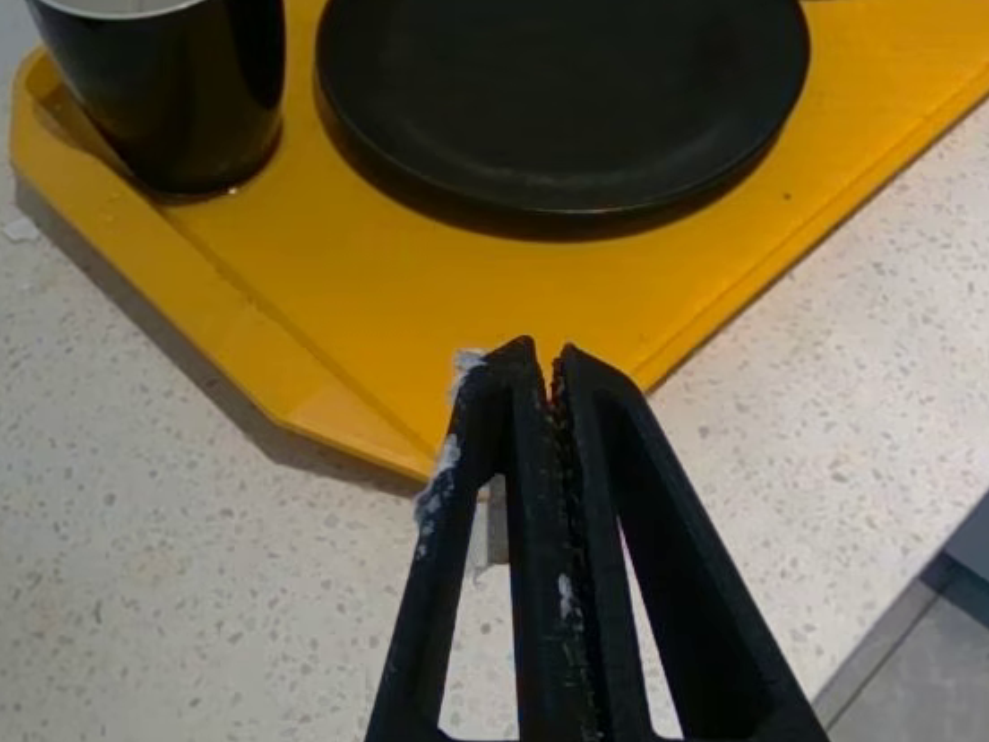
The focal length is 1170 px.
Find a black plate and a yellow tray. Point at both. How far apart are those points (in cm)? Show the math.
Black plate: pixel (559, 31), depth: about 50.0 cm
Yellow tray: pixel (314, 282), depth: about 44.0 cm
Difference in the image plane: about 15.1 cm
Depth difference = 50.0 - 44.0 = 6.0 cm
Distance = sqrt(difference in the image plane^2 + depth difference^2) = sqrt(15.1^2 + 6.0^2) = 16.2 cm
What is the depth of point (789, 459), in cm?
39.4
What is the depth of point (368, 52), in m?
0.490
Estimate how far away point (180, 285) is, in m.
0.406
